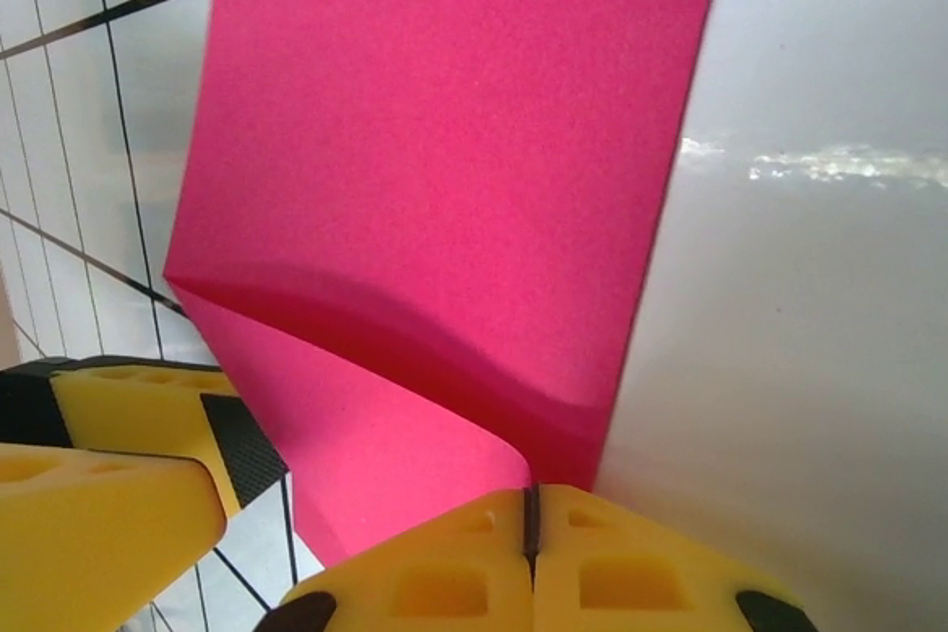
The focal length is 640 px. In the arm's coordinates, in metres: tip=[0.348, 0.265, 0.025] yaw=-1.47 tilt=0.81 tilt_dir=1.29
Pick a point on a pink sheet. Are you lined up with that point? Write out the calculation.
Pink sheet: at (445, 82)
Going straight down, the gripper lands at: (582, 496)
Gap right in the picture ≈ -0.025 m
Gap up in the picture ≈ 0.066 m
Picture right, in the arm's axes = (cos(yaw), sin(yaw)) = (cos(-1.47), sin(-1.47)) = (0.101, -0.995)
Picture up, in the arm's axes = (-sin(yaw), cos(yaw)) = (0.995, 0.101)
Move = gap right · picture right + gap up · picture up = -0.025 · (0.101, -0.995) + 0.066 · (0.995, 0.101) = (0.063, 0.032) m
Target = tip + move = (0.348, 0.265) + (0.063, 0.032) = (0.411, 0.297) m
Distance to move = √(0.063² + 0.032²) = 0.071 m
Lined up (within 0.02 m)? 0.071 ≥ 0.02, so no
